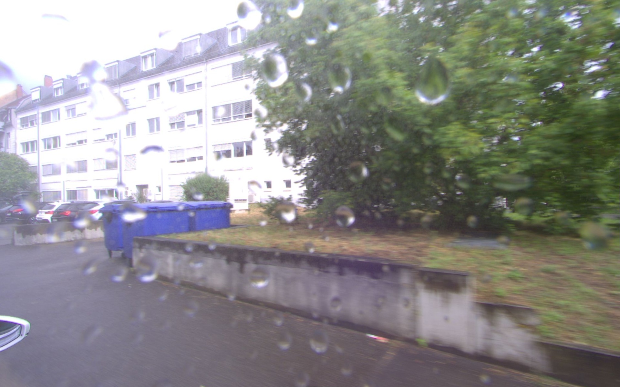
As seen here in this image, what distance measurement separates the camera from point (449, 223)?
23.3ft

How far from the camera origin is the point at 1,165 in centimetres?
3563

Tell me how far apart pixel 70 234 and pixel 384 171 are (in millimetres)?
11509

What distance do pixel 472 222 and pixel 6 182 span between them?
45.6m

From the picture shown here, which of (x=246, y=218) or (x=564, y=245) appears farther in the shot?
(x=246, y=218)

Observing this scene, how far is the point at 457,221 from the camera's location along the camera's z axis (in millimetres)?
7164

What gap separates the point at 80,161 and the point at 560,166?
139 feet

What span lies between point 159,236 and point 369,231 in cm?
412

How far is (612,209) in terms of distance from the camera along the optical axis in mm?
5256

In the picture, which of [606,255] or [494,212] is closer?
[606,255]

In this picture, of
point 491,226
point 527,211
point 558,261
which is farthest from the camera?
point 491,226

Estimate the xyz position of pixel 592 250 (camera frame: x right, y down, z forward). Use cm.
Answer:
(413, 72, 464)

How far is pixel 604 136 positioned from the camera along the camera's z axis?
396cm

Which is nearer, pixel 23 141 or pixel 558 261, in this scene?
pixel 558 261

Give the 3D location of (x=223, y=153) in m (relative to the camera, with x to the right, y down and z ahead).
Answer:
(-7.74, -3.96, 28.17)

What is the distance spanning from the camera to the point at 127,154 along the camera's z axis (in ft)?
103

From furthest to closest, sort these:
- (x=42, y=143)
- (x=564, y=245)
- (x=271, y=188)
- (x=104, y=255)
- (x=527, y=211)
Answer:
(x=42, y=143) > (x=271, y=188) > (x=104, y=255) > (x=527, y=211) > (x=564, y=245)

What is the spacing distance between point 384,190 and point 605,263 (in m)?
3.39

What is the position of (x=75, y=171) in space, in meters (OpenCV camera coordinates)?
(-26.60, -3.04, 35.81)

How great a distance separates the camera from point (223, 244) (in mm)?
4975

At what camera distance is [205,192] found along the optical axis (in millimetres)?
20069

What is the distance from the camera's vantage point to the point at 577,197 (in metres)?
5.92

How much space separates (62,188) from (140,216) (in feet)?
129
